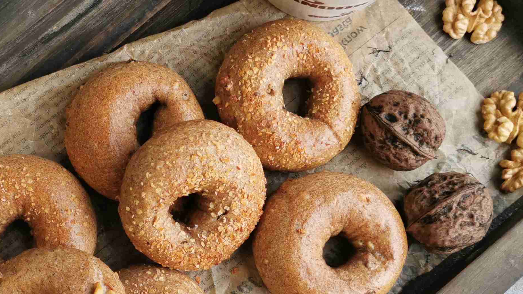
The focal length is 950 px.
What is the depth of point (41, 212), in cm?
42.1
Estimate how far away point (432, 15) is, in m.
0.472
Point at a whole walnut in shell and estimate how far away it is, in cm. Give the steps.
Position in the image: (447, 211)
Edge pixels: (405, 219), (491, 204)
Apparent size = √((491 − 405)² + (219 − 204)²) = 87 px
Physical size ≈ 4.0 cm
Depth = focal length × physical size ÷ apparent size = 950 × 4.0 ÷ 87 = 43.7 cm
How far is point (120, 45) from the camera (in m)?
0.462
